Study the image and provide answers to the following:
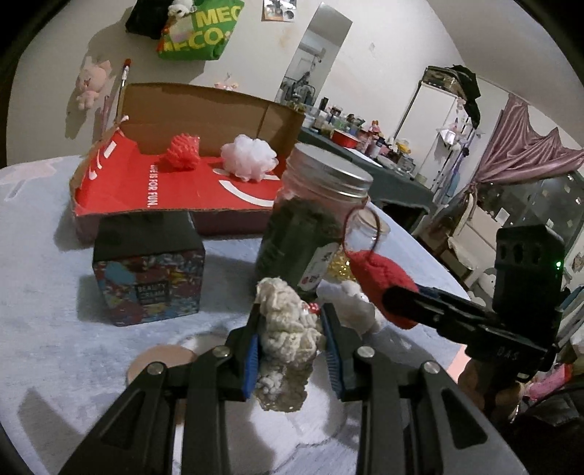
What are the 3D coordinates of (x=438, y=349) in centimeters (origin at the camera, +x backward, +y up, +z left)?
(-21.5, -11.7, -17.8)

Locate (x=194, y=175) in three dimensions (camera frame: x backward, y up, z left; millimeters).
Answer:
(-313, 123, 155)

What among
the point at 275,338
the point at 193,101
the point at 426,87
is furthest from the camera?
the point at 426,87

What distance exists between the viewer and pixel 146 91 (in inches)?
9.50

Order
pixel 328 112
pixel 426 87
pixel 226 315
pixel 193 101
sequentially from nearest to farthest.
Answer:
1. pixel 226 315
2. pixel 193 101
3. pixel 328 112
4. pixel 426 87

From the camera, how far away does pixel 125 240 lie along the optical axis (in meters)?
0.10

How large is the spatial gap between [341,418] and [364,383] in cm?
9.5

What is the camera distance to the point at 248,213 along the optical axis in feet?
0.70

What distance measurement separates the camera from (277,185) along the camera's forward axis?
0.40m

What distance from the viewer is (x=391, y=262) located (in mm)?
157

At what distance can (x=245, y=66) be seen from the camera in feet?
2.96

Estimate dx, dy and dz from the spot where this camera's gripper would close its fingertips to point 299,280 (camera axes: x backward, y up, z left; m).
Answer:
(-0.031, 0.015, -0.005)

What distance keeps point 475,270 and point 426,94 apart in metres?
1.93

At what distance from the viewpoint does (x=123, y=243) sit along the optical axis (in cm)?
9.7

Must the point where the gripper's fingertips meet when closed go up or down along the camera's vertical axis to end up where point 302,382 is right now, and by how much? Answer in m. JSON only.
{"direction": "down", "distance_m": 0.022}

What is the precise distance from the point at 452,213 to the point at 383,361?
262.7cm

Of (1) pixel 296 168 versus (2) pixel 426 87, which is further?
(2) pixel 426 87

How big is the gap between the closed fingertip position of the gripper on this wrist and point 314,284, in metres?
0.04

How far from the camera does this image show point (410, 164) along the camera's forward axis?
1326 millimetres

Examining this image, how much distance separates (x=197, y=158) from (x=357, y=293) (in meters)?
0.30

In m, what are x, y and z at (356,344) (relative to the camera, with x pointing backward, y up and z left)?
(-0.085, -0.037, -0.026)

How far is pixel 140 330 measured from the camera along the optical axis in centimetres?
12.4

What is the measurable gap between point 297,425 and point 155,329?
11.7cm

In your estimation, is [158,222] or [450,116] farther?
[450,116]

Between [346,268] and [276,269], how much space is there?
0.350 feet

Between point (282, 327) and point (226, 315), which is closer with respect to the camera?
point (282, 327)

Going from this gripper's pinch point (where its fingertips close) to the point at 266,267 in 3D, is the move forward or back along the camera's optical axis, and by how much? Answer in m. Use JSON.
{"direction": "forward", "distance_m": 0.039}
